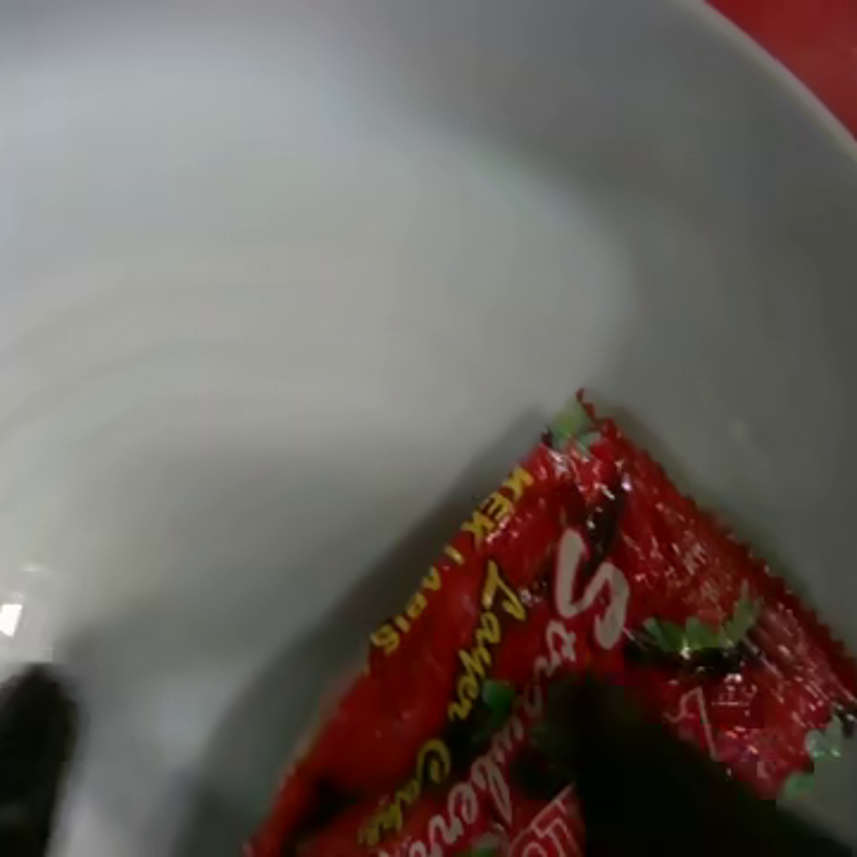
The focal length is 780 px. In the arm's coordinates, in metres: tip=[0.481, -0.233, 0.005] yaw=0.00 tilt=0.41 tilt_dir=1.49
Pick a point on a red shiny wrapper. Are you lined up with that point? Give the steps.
Red shiny wrapper: pixel (596, 579)
Going straight down, the gripper lands at: (312, 680)
Offset right in the image ≈ 0.035 m
Offset up in the image ≈ 0.016 m
Image right, in the arm's axes = (cos(yaw), sin(yaw)) = (cos(0.00), sin(0.00)) = (1.000, 0.000)
Image up, in the arm's axes = (-sin(yaw), cos(yaw)) = (0.000, 1.000)
Move = offset right × image right + offset up × image up = 0.035 × (1.000, 0.000) + 0.016 × (0.000, 1.000) = (0.035, 0.016) m
Goal = tip + move = (0.481, -0.233) + (0.035, 0.016) = (0.516, -0.217) m
Length of the move = √(0.035² + 0.016²) = 0.038 m
Lined up (within 0.02 m)? 0.038 ≥ 0.02, so no
